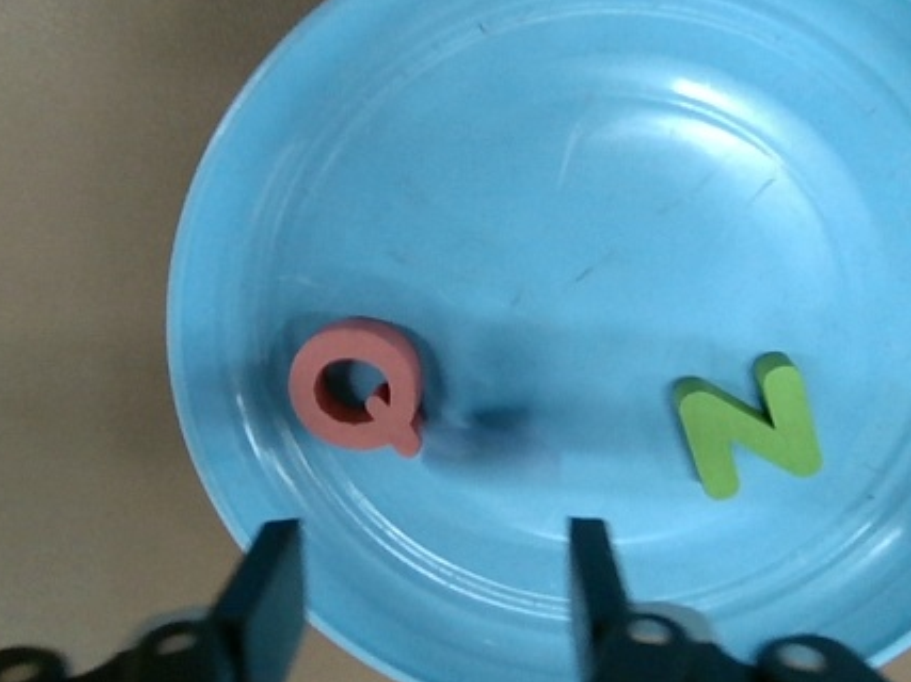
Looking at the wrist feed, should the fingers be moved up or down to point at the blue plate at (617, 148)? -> Up
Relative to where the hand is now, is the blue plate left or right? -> Right
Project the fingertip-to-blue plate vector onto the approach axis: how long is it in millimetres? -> 29 millimeters
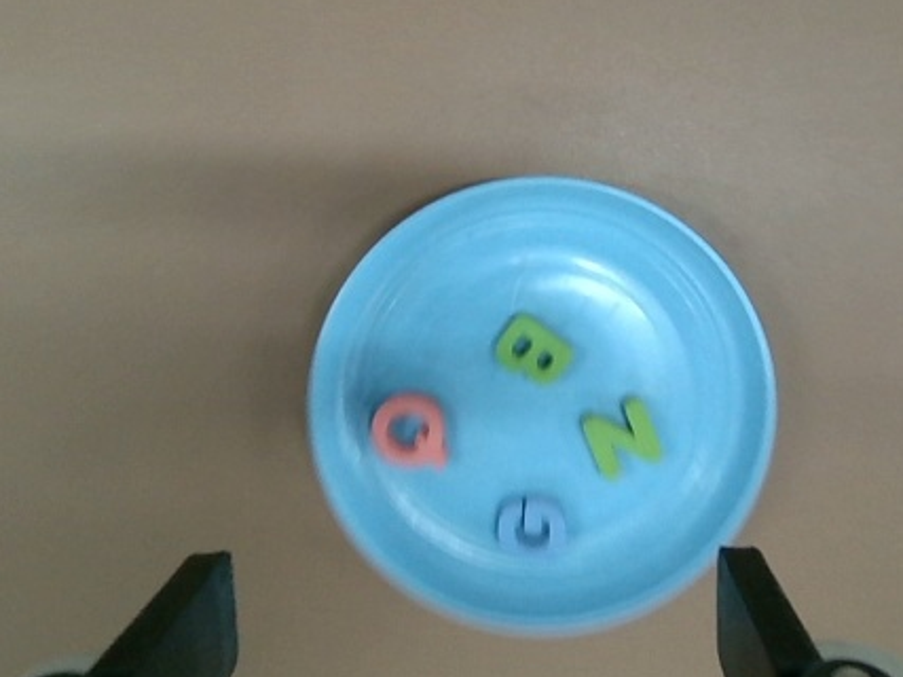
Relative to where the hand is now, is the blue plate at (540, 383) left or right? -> Right
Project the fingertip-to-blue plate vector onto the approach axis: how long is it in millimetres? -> 204 millimeters
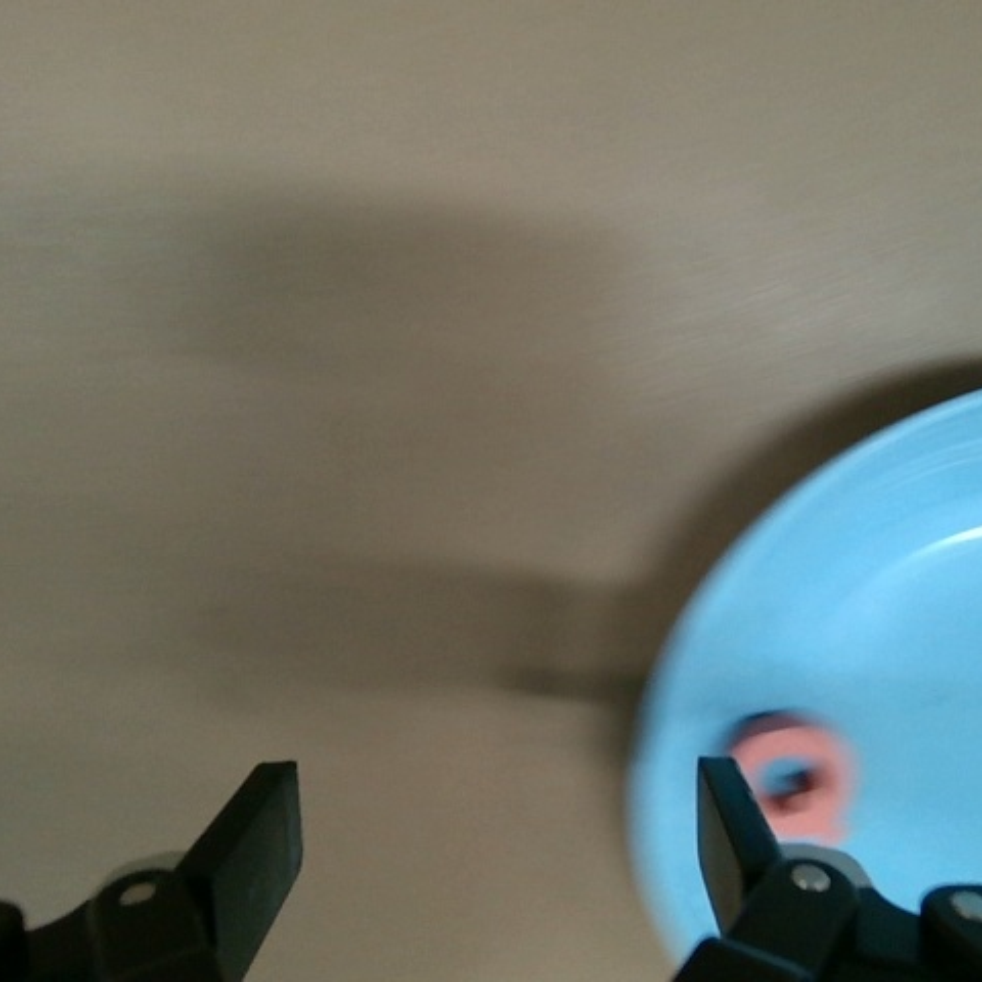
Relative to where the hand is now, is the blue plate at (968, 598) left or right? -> Right
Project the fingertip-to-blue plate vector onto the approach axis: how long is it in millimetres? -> 32 millimeters
